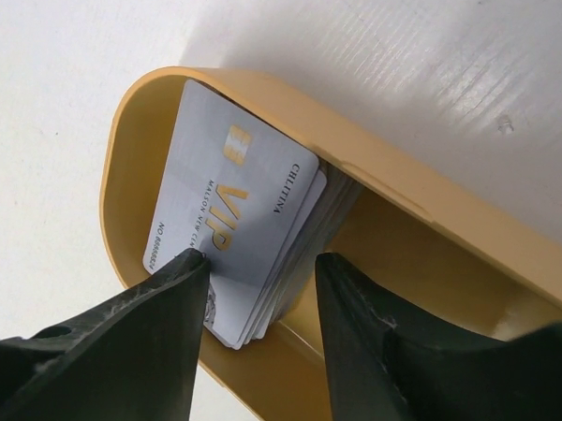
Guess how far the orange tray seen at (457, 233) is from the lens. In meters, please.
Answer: approximately 0.090 meters
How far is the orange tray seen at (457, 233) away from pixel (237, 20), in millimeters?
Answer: approximately 116 millimeters
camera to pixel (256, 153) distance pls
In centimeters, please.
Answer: approximately 11.9 centimeters
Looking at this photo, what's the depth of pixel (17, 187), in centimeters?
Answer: approximately 28.2 centimeters
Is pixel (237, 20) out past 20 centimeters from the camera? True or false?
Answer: false
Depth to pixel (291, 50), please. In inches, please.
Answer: approximately 5.8 inches
